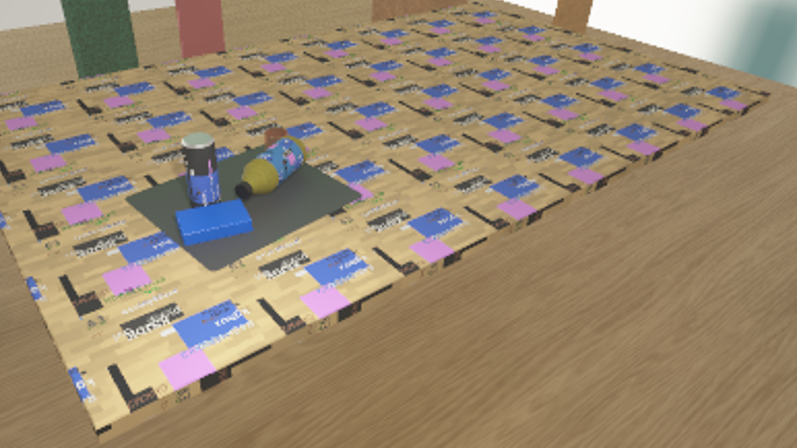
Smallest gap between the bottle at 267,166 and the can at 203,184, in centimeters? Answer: 2.6
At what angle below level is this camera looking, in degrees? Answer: 35
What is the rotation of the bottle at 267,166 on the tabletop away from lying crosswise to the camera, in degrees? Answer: 68
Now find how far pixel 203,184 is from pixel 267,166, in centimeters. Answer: 12.2
